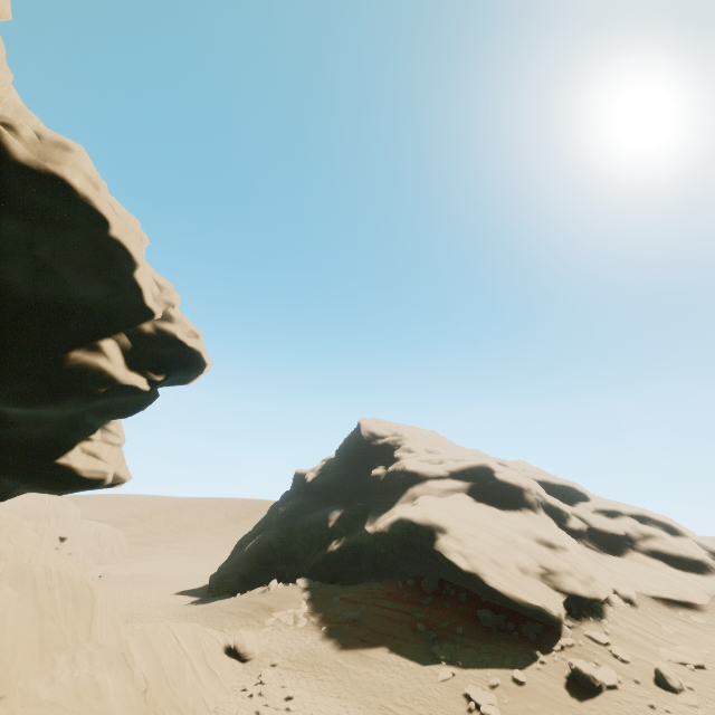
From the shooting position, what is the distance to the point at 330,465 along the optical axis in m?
52.4

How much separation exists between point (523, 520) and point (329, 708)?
19945 mm

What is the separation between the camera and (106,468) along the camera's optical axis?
11469 mm

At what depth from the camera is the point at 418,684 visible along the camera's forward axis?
57.4 feet

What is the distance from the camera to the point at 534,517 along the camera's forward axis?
29.9 metres

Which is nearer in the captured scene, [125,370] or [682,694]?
[125,370]

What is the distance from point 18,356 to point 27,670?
33.0 feet

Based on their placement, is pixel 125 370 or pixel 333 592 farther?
pixel 333 592

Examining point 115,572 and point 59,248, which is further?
point 115,572

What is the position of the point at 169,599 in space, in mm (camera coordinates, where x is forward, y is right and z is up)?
(37406, -19697, -25308)

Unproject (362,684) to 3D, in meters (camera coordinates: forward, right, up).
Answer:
(18.02, 0.25, -16.47)

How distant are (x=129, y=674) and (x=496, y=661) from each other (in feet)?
56.2

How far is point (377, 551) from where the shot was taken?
103 ft

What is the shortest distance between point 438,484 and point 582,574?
13375 millimetres

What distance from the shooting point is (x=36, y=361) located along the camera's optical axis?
8000 millimetres

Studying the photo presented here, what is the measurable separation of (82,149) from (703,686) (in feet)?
103

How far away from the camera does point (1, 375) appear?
305 inches

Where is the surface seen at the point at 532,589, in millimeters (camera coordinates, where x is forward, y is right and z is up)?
(21656, 10591, -14043)

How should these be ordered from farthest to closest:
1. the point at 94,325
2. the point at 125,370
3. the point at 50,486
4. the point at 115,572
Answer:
the point at 115,572 → the point at 50,486 → the point at 125,370 → the point at 94,325

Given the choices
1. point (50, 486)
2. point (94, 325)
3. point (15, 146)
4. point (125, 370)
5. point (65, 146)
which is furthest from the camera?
point (50, 486)

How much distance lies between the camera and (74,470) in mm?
10633

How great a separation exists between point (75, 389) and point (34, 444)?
8.41ft

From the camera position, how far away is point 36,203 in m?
6.21
